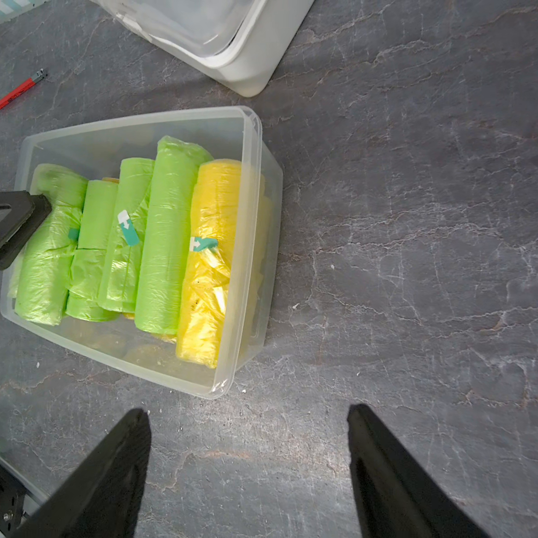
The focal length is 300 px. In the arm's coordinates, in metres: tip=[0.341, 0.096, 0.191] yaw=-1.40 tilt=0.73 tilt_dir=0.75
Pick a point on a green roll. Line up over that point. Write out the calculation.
Green roll: at (181, 155)
Where the gripper would land: (341, 350)
Error right in the picture ~ -0.102 m
Error up in the picture ~ 0.144 m
Picture right, in the arm's axes = (cos(yaw), sin(yaw)) = (cos(-1.40), sin(-1.40)) = (0.170, -0.985)
Picture up, in the arm's axes = (-sin(yaw), cos(yaw)) = (0.985, 0.170)
Move = error right * picture right + error up * picture up = -0.102 * (0.170, -0.985) + 0.144 * (0.985, 0.170) = (0.124, 0.125) m
Goal = tip + move = (0.341, 0.096) + (0.124, 0.125) = (0.465, 0.221) m
Distance to move = sqrt(0.124**2 + 0.125**2) = 0.176 m
Lined up to begin with (within 0.02 m)? 0.176 >= 0.02, so no
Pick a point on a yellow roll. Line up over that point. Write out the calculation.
Yellow roll: at (217, 187)
Where the gripper would land: (341, 350)
Error right in the picture ~ -0.067 m
Error up in the picture ~ 0.114 m
Picture right, in the arm's axes = (cos(yaw), sin(yaw)) = (cos(-1.40), sin(-1.40)) = (0.170, -0.985)
Picture up, in the arm's axes = (-sin(yaw), cos(yaw)) = (0.985, 0.170)
Move = error right * picture right + error up * picture up = -0.067 * (0.170, -0.985) + 0.114 * (0.985, 0.170) = (0.101, 0.085) m
Goal = tip + move = (0.341, 0.096) + (0.101, 0.085) = (0.442, 0.181) m
Distance to move = sqrt(0.101**2 + 0.085**2) = 0.132 m
Lined up to begin with (within 0.02 m)? 0.132 >= 0.02, so no
